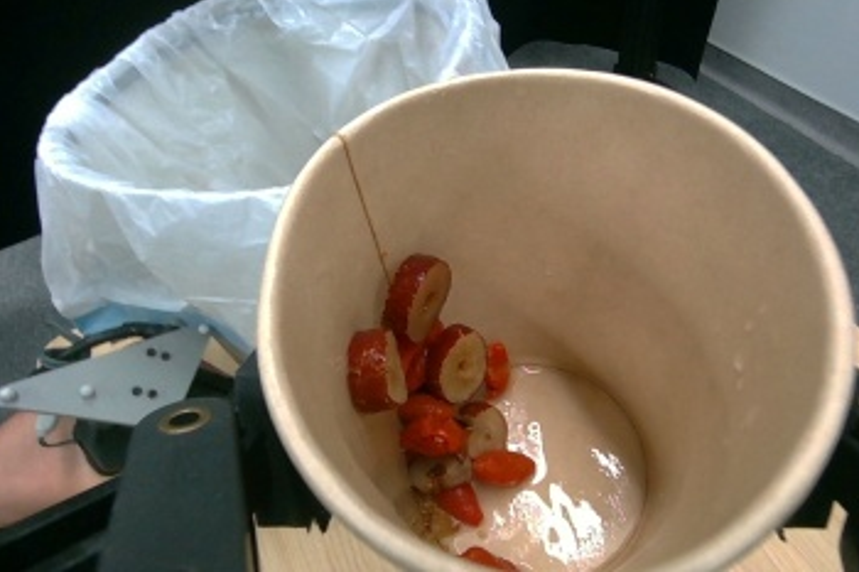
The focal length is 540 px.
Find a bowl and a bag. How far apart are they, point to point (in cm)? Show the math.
Bowl: at (629, 234), depth ≈ 12.0 cm
Bag: at (185, 136), depth ≈ 32.0 cm
Offset across the image ≈ 22.3 cm
Depth offset = 32.0 - 12.0 = 20.0 cm
Total distance = sqrt(offset across the image^2 + depth offset^2) = sqrt(22.3^2 + 20.0^2) = 30.0 cm
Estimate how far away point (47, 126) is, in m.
0.24
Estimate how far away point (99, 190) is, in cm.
20.8
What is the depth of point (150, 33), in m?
0.30
